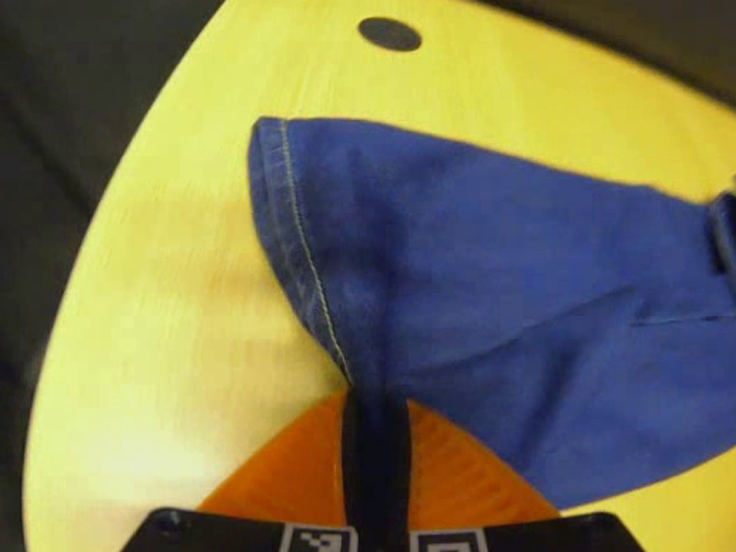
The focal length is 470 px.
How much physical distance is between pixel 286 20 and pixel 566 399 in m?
0.360

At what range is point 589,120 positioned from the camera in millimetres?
351

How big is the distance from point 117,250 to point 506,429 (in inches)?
7.92

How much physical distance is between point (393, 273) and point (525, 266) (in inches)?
2.95

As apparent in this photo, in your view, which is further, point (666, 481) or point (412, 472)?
point (666, 481)

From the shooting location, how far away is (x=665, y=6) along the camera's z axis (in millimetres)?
333

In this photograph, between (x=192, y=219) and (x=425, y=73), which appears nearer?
(x=192, y=219)

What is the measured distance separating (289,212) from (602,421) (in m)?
0.198

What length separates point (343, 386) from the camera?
19.2cm

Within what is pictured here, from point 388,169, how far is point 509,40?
26.8 centimetres

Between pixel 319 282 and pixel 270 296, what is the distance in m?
0.024

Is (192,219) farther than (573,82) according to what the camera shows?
No

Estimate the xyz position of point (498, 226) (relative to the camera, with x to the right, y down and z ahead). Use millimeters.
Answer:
(72, -30, 245)

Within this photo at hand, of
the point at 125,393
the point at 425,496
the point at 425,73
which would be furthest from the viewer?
the point at 425,73

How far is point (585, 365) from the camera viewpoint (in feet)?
0.674

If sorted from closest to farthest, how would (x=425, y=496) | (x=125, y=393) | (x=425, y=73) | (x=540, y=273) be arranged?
(x=425, y=496) → (x=125, y=393) → (x=540, y=273) → (x=425, y=73)

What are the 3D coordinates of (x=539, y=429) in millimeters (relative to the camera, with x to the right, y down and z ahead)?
(77, 82, 189)

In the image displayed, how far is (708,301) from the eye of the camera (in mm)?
257

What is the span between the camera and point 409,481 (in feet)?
0.334

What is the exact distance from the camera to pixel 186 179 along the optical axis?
0.730ft

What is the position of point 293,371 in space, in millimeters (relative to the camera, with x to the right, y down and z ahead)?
(-32, 47, 192)

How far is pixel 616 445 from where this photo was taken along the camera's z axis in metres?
0.196

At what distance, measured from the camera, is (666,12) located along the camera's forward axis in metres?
0.342
